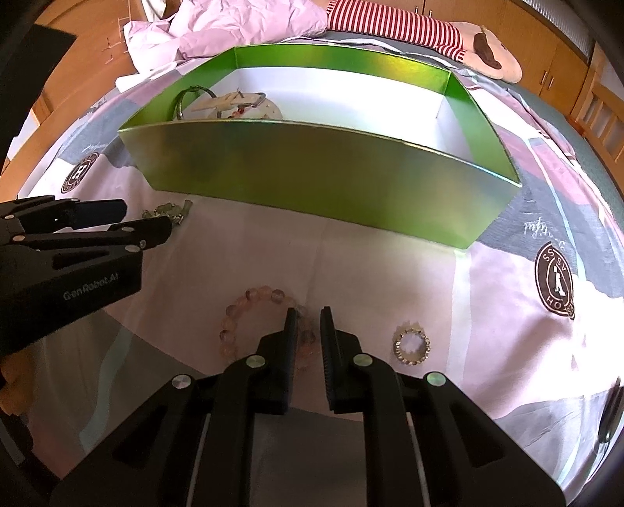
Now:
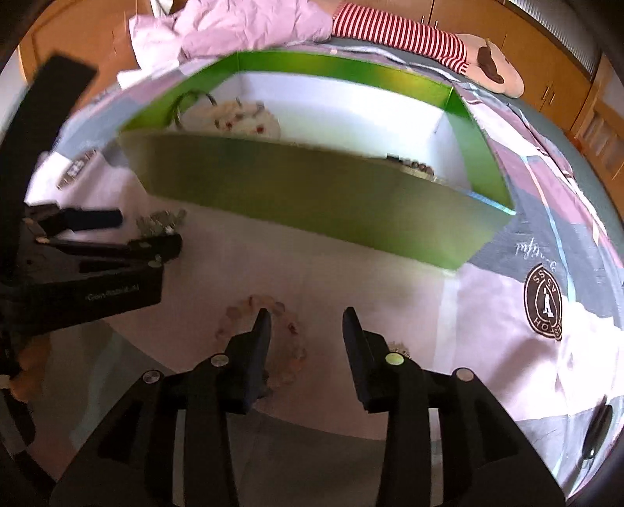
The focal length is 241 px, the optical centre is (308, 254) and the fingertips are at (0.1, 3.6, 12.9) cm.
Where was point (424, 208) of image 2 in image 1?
[431, 185]
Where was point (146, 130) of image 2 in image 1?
[146, 125]
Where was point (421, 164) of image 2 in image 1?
[424, 146]
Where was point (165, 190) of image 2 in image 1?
[170, 184]
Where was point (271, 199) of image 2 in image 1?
[276, 183]
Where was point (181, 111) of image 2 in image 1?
[183, 108]
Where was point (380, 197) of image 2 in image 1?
[387, 175]
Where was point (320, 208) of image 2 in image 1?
[326, 190]
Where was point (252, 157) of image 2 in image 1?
[252, 140]
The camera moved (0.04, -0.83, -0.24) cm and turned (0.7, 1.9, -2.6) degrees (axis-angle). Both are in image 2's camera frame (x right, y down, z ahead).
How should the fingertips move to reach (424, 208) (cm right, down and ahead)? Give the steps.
Match in image 1: (431, 185)
Lens distortion: too large to triangulate
Estimated depth ≈ 11.5 cm
Right of the camera ≈ 6.1 cm
Down from the camera ≈ -2.4 cm
Offset = (right, down, depth) − fingertips = (6.1, -2.4, 11.5) − (0.1, 3.6, 12.9) = (6.0, -6.0, -1.4) cm
If I closed now, would that point be between the fingertips? no
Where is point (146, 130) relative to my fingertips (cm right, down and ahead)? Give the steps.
Match in image 1: (146, 125)
Lens distortion: too large to triangulate
Estimated depth ≈ 14.9 cm
Right of the camera ≈ -13.8 cm
Down from the camera ≈ -10.5 cm
Offset = (right, down, depth) − fingertips = (-13.8, -10.5, 14.9) − (0.1, 3.6, 12.9) = (-13.9, -14.1, 2.0) cm
If I closed now, would that point be between the fingertips? no
